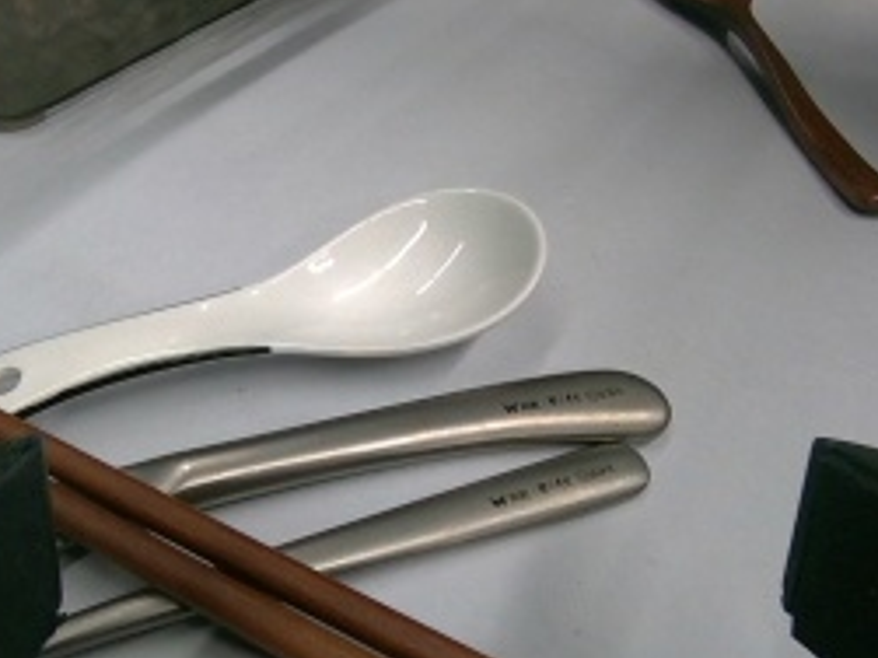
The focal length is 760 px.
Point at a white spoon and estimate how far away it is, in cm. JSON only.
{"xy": [407, 285], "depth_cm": 16.8}
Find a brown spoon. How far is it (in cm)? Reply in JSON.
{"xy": [851, 166], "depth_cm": 23.6}
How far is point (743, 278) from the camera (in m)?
0.206
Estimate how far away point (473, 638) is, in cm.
13.2
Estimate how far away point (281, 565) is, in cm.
12.0
